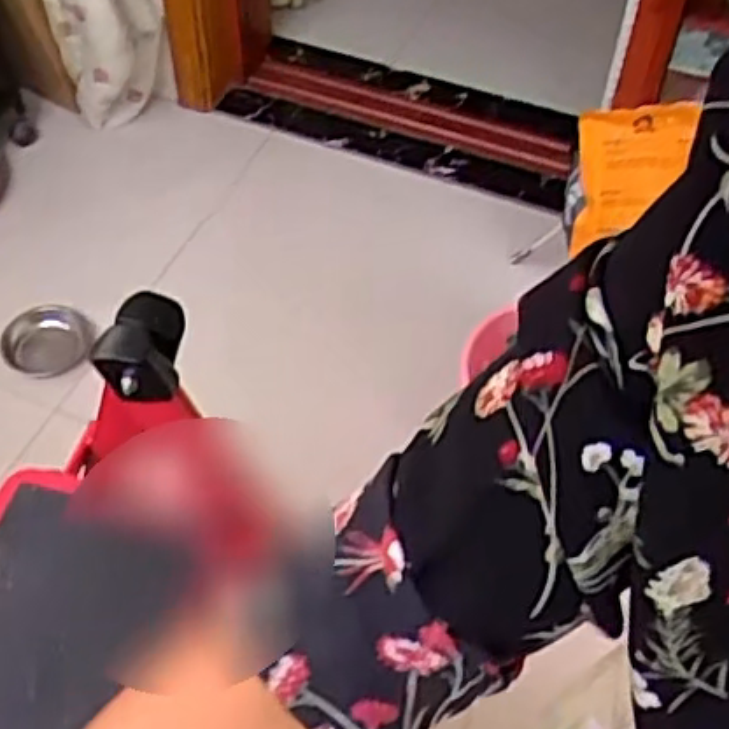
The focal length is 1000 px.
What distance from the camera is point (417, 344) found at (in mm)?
1715

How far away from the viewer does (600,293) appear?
27.8 cm

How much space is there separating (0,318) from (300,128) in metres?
0.72

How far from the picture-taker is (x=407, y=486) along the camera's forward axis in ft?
1.06

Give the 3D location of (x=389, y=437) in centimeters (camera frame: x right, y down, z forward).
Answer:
(4.2, 11.9, 164.8)

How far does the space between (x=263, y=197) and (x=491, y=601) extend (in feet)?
5.01

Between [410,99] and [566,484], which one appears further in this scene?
[410,99]

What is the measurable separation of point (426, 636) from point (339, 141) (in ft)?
5.67

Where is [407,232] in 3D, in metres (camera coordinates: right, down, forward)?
(0.078, -0.241, 1.806)

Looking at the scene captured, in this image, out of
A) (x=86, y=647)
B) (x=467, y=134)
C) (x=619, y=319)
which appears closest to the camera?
(x=619, y=319)

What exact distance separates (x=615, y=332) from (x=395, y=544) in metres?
0.10

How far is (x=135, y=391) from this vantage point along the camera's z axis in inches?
22.16

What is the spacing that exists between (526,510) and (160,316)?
326 mm

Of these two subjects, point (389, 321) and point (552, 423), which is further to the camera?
point (389, 321)

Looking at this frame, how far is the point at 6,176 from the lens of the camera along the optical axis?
1866 millimetres

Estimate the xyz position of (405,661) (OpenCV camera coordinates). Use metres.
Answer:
(0.013, 0.093, 0.316)

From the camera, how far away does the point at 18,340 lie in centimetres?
161.4

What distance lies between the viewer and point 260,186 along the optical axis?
5.839 feet

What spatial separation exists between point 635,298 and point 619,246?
0.076 ft

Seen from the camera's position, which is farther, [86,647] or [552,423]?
[86,647]

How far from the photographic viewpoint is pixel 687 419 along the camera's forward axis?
24.7cm

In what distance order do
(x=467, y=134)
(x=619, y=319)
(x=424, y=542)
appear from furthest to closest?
1. (x=467, y=134)
2. (x=424, y=542)
3. (x=619, y=319)

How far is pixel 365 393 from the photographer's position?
1.66 meters
